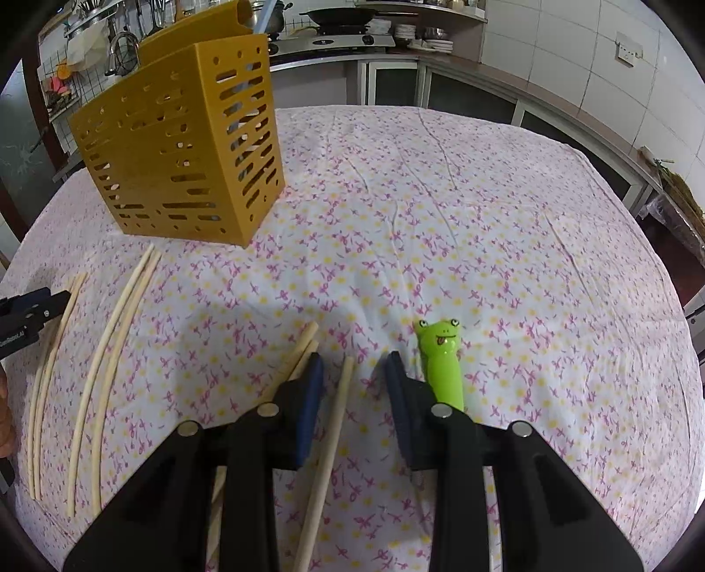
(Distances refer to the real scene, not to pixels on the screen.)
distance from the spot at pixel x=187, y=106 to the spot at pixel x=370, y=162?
16.9 cm
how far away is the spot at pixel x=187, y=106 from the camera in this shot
9.2 cm
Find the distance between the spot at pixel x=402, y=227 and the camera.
17.7 cm
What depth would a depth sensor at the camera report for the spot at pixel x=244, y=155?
14.5 cm
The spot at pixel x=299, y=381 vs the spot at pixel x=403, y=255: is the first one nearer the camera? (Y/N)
Y
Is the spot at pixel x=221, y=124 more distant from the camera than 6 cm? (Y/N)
Y
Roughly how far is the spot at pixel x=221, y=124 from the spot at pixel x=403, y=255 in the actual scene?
13.0 cm
